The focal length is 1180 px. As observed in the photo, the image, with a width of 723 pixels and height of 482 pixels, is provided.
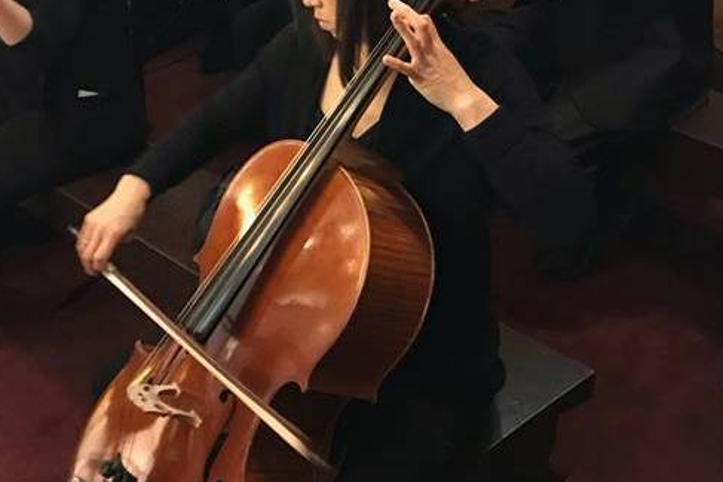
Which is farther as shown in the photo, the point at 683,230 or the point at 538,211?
the point at 683,230

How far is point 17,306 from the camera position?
236 cm

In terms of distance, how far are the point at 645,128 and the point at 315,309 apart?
3.15 feet

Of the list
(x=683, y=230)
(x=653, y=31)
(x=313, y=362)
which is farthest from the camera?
(x=683, y=230)

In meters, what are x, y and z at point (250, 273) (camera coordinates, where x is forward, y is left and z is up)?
(1.34, 0.13, -0.04)

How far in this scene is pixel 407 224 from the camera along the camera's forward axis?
1.29 meters

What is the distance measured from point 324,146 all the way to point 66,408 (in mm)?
1001

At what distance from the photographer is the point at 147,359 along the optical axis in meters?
1.44

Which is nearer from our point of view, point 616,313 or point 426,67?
point 426,67

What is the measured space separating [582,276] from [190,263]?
0.84 m

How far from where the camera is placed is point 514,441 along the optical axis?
1533mm

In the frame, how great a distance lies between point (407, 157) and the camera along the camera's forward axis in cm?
141

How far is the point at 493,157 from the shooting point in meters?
1.32

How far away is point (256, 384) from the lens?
51.3 inches

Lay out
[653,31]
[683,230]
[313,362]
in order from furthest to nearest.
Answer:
[683,230] > [653,31] > [313,362]

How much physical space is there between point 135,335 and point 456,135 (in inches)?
41.6

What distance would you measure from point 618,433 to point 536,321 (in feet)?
1.04

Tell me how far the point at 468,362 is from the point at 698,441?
0.65 m

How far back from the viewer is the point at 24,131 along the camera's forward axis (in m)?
2.09

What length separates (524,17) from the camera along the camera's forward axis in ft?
7.29

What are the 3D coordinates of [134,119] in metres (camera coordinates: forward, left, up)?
(2.13, 0.41, 0.22)

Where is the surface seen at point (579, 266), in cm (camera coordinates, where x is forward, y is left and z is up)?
(233, -42, -5)

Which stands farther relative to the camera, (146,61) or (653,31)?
(146,61)
